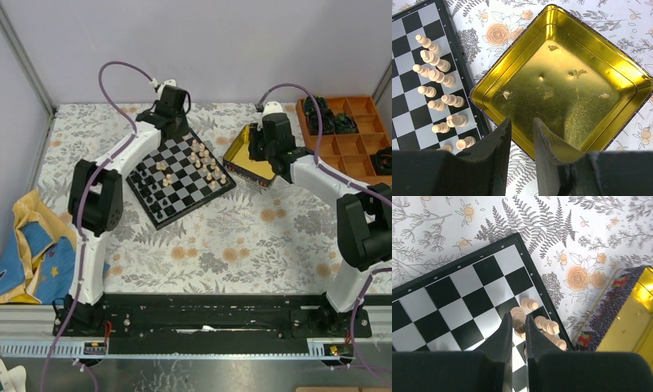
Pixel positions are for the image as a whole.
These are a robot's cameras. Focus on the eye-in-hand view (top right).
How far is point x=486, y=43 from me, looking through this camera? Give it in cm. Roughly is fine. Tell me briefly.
Along the camera's viewing axis, point x=486, y=43 is 29cm out.
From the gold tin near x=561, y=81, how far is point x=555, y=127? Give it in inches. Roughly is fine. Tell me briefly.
The distance from the gold tin near x=561, y=81 to point x=555, y=127 is 3in.
